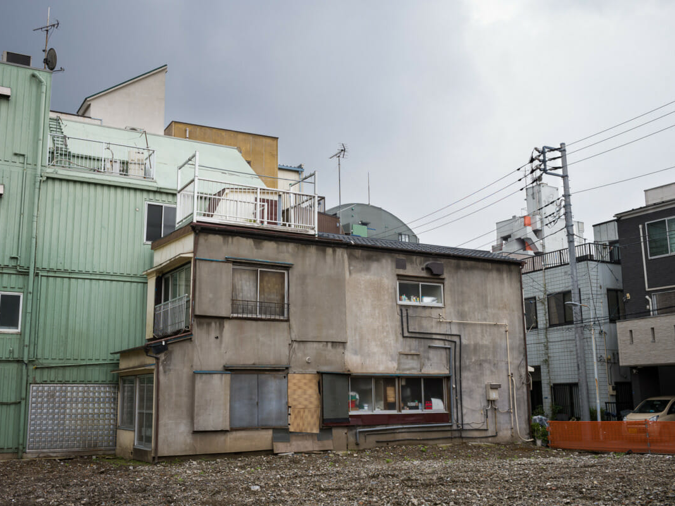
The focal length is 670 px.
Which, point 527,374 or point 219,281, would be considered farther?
point 527,374

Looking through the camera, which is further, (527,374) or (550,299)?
(550,299)

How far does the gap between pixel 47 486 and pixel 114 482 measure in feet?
4.13

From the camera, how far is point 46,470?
16321mm

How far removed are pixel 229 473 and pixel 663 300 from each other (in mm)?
22106

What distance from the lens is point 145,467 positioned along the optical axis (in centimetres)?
1635

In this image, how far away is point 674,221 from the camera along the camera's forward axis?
2951cm

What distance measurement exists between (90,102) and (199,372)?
16.9 metres

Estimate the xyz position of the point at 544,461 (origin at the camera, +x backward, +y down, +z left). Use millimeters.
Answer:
(-18040, 5566, -5539)

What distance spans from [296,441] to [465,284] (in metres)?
8.22

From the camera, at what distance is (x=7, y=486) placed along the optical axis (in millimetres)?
13466

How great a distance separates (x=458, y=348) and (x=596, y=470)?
296 inches

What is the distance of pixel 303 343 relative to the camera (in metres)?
19.7

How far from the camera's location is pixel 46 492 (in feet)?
41.4

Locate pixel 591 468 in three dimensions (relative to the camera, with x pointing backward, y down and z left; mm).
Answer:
(-15739, 5029, -5904)

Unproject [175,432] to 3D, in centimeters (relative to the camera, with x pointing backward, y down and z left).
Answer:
(-1733, 463, 418)

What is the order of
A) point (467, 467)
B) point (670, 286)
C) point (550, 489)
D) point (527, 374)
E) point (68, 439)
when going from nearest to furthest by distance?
point (550, 489) → point (467, 467) → point (68, 439) → point (527, 374) → point (670, 286)

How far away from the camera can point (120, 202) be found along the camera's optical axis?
871 inches

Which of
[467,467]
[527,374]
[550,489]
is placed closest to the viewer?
[550,489]

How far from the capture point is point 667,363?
1052 inches

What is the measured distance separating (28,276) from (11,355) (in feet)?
7.76

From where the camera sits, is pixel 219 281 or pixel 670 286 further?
pixel 670 286

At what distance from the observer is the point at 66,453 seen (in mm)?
19843
